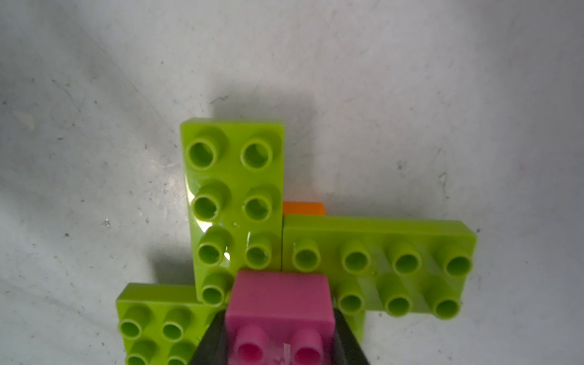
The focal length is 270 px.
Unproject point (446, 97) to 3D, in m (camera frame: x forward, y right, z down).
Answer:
(0.094, 0.053, -0.027)

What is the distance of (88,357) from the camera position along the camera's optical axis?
0.138 meters

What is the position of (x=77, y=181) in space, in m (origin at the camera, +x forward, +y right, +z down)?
(0.105, -0.086, -0.001)

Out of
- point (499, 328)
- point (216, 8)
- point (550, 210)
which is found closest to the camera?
point (216, 8)

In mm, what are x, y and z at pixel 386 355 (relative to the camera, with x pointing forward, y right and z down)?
(135, 45, 78)

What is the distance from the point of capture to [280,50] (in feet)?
0.291

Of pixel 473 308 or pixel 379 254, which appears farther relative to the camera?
pixel 473 308

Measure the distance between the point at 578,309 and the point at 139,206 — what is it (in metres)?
0.192

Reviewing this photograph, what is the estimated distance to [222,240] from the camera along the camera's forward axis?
0.291 feet

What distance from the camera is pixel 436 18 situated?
86 millimetres

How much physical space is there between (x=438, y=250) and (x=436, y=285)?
0.013m

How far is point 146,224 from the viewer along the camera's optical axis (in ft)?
0.366

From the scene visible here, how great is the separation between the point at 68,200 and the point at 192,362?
8.5cm

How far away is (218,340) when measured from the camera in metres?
0.077

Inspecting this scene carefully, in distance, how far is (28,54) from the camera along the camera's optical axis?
8.9 cm

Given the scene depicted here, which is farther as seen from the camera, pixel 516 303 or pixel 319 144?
pixel 516 303

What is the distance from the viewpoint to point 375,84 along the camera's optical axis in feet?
0.304

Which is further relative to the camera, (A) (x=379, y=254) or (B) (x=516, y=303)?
(B) (x=516, y=303)

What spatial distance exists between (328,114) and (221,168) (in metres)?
0.041

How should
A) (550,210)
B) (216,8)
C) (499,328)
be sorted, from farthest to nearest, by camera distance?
(499,328), (550,210), (216,8)

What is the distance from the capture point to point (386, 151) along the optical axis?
0.101 meters

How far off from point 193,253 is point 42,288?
0.299 ft

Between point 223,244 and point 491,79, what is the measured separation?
0.103 m
